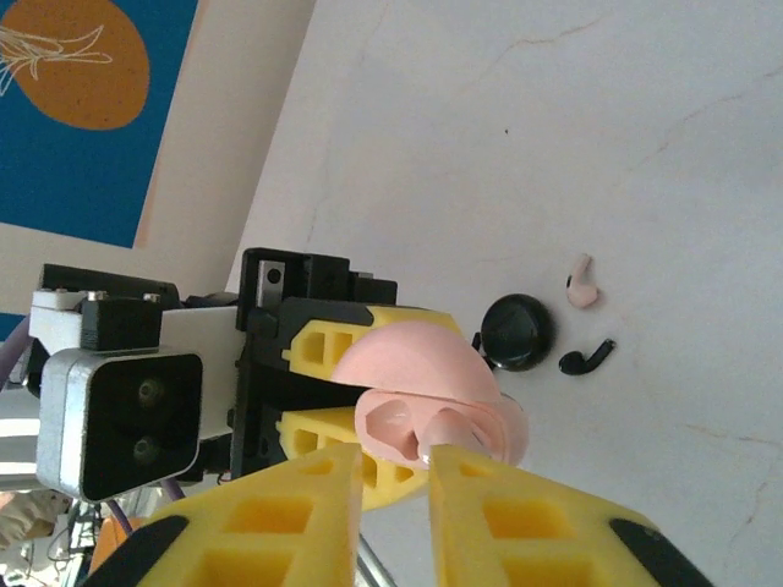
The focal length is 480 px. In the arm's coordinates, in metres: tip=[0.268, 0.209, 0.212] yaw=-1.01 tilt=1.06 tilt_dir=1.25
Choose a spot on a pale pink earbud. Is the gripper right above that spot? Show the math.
Pale pink earbud: pixel (582, 294)
Spot straight below the gripper: (530, 457)
Error right in the image ≈ -0.054 m, after correcting for the viewing angle (in raw pixels, the point is right of the landing spot)
Error up in the image ≈ 0.082 m
Image right, in the arm's axes = (cos(yaw), sin(yaw)) = (cos(-1.01), sin(-1.01)) = (0.532, -0.847)
Image up, in the arm's axes = (-sin(yaw), cos(yaw)) = (0.847, 0.532)
Move = error right × image right + error up × image up = -0.054 × (0.532, -0.847) + 0.082 × (0.847, 0.532) = (0.041, 0.089) m
New position = tip + move = (0.268, 0.209) + (0.041, 0.089) = (0.309, 0.298) m
Distance to move = √(0.041² + 0.089²) = 0.098 m
Lined up (within 0.02 m)? 0.098 ≥ 0.02, so no
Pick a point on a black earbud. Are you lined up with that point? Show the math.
Black earbud: pixel (571, 363)
Spot straight below the gripper: (530, 457)
Error right in the image ≈ -0.064 m, after correcting for the viewing angle (in raw pixels, the point is right of the landing spot)
Error up in the image ≈ 0.043 m
Image right, in the arm's axes = (cos(yaw), sin(yaw)) = (cos(-1.01), sin(-1.01)) = (0.532, -0.847)
Image up, in the arm's axes = (-sin(yaw), cos(yaw)) = (0.847, 0.532)
Move = error right × image right + error up × image up = -0.064 × (0.532, -0.847) + 0.043 × (0.847, 0.532) = (0.002, 0.077) m
New position = tip + move = (0.268, 0.209) + (0.002, 0.077) = (0.270, 0.286) m
Distance to move = √(0.002² + 0.077²) = 0.077 m
Lined up (within 0.02 m)? 0.077 ≥ 0.02, so no
